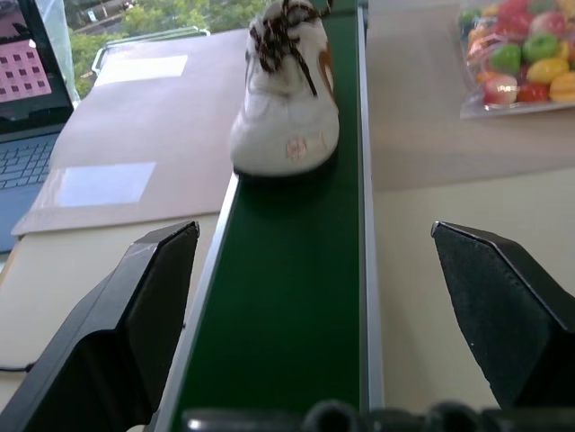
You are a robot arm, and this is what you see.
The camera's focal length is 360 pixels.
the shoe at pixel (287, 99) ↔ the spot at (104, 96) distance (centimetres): 38.2
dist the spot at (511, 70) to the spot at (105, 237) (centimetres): 42.0
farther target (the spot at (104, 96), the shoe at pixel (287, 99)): spot at (104, 96)
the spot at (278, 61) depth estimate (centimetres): 21.8
